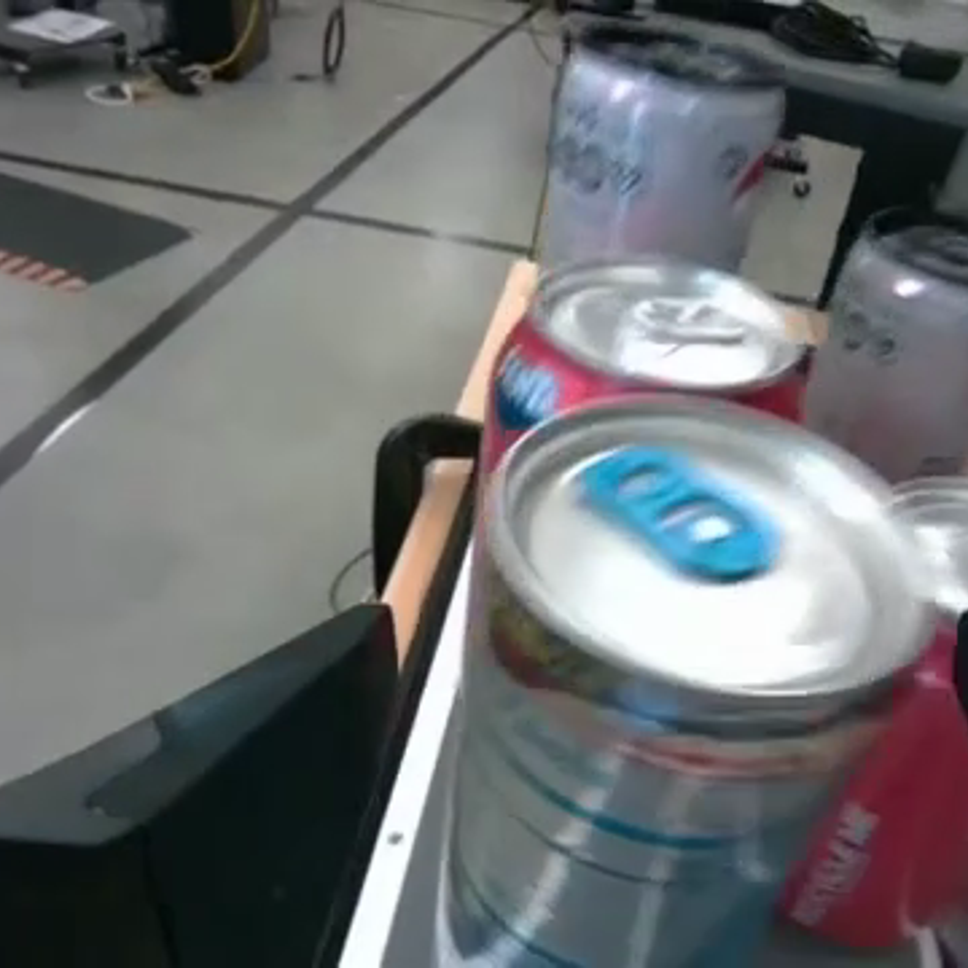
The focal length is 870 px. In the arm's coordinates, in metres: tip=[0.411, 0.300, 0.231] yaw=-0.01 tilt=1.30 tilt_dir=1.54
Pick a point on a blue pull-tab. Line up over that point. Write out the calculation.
Blue pull-tab: pixel (703, 528)
Where the gripper would land: (679, 644)
Offset right in the image ≈ 0.000 m
Offset up in the image ≈ 0.001 m
Image right, in the arm's axes = (cos(yaw), sin(yaw)) = (cos(-0.01), sin(-0.01)) = (1.000, -0.010)
Image up, in the arm's axes = (-sin(yaw), cos(yaw)) = (0.010, 1.000)
Move = offset right × image right + offset up × image up = 0.000 × (1.000, -0.010) + 0.001 × (0.010, 1.000) = (0.000, 0.001) m
New position = tip + move = (0.411, 0.300) + (0.000, 0.001) = (0.411, 0.301) m
Distance to move = √(0.000² + 0.001²) = 0.001 m
Lined up already (within 0.02 m)? 0.001 < 0.02, so yes
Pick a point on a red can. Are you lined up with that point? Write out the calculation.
Red can: pixel (641, 324)
Where the gripper would land: (679, 644)
Offset right in the image ≈ -0.004 m
Offset up in the image ≈ 0.075 m
Image right, in the arm's axes = (cos(yaw), sin(yaw)) = (cos(-0.01), sin(-0.01)) = (1.000, -0.010)
Image up, in the arm's axes = (-sin(yaw), cos(yaw)) = (0.010, 1.000)
Move = offset right × image right + offset up × image up = -0.004 × (1.000, -0.010) + 0.075 × (0.010, 1.000) = (-0.003, 0.075) m
New position = tip + move = (0.411, 0.300) + (-0.003, 0.075) = (0.408, 0.375) m
Distance to move = √((-0.003)² + 0.075²) = 0.075 m
Lined up (within 0.02 m)? 0.075 ≥ 0.02, so no
